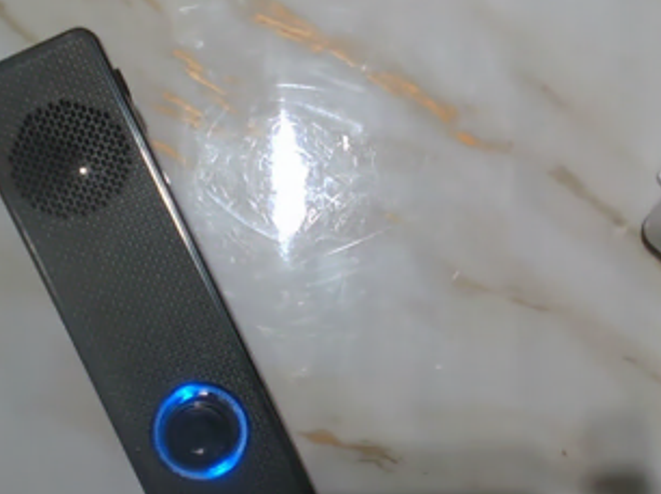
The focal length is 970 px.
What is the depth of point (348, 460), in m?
0.429
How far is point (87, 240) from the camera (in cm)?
37.2
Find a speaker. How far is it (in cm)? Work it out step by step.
Pixel: (46, 108)
Endpoints: (86, 368), (222, 303)
Size in the image = sqrt((222 - 86)**2 + (368 - 303)**2) = 151 px
True size ~ 5.8 cm
Depth = focal length * true size / size in the image = 970 * 5.8 / 151 = 37.3 cm
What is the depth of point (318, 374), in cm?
42.8
